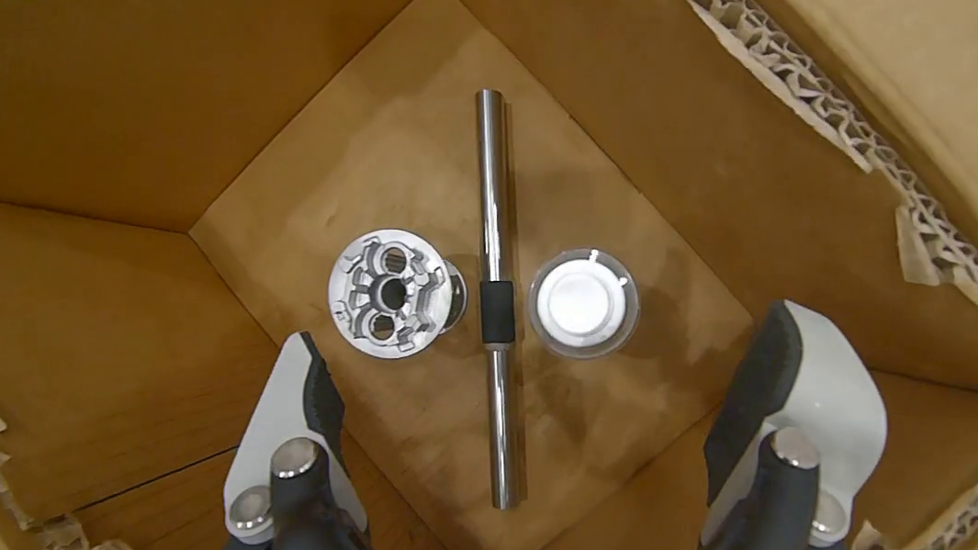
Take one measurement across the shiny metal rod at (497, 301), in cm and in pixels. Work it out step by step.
Physical span ~ 23.1 cm
Edge pixels: (486, 89), (508, 508)
Apparent span = sqrt((508 - 486)**2 + (508 - 89)**2) = 420 px
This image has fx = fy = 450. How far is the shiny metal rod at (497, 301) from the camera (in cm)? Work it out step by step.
Depth = focal length * physical span / apparent span = 450 * 23.1 / 420 = 24.8 cm
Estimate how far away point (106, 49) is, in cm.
16.4
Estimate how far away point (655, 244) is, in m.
0.250
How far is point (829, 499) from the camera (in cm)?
7.6
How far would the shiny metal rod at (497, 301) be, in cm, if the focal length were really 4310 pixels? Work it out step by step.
Depth = focal length * physical span / apparent span = 4310 * 23.1 / 420 = 237.1 cm
